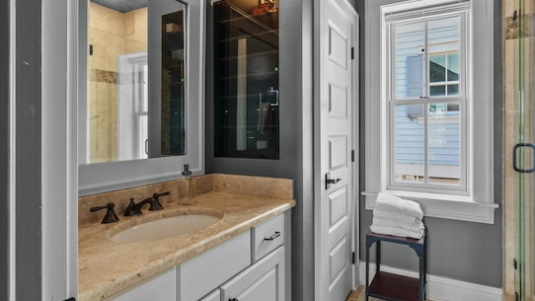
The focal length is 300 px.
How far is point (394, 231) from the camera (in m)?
2.125
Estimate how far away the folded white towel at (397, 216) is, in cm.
215.4
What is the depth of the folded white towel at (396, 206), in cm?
216.2
